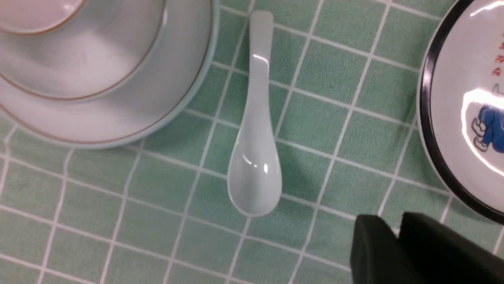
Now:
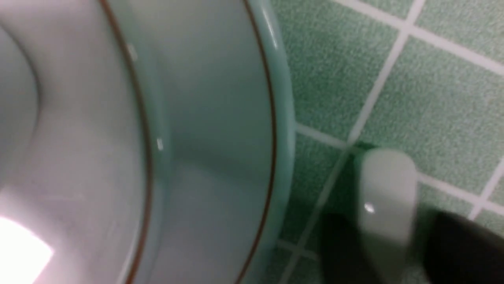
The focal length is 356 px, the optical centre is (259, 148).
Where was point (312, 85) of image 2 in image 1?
out of view
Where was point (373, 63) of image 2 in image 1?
out of view
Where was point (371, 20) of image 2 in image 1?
out of view
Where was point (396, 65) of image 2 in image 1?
out of view
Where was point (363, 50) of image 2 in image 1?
out of view
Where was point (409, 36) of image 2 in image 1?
out of view
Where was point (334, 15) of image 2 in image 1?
out of view
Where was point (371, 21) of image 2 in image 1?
out of view
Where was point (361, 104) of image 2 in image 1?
out of view
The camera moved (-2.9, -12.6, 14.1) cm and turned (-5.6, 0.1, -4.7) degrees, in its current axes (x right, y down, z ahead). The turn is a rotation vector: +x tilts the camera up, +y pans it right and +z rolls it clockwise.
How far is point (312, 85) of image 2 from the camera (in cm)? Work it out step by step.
Match in image 1: out of view, so can't triangulate
Estimated depth ≈ 11.2 cm
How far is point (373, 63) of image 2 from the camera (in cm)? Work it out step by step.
Match in image 1: out of view, so can't triangulate
Estimated depth ≈ 11.1 cm
